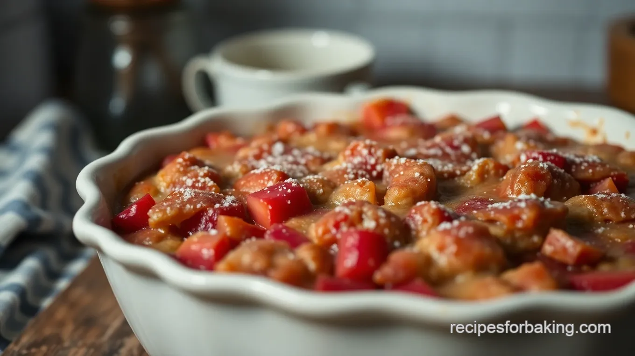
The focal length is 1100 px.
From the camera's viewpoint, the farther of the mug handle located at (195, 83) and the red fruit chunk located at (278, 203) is the mug handle.
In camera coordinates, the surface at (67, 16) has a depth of 88.0 centimetres.
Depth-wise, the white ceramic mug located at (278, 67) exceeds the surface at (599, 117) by 19.1 centimetres.
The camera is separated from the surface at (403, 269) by 39.6 centimetres.
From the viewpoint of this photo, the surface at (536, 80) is 85.3 centimetres away.
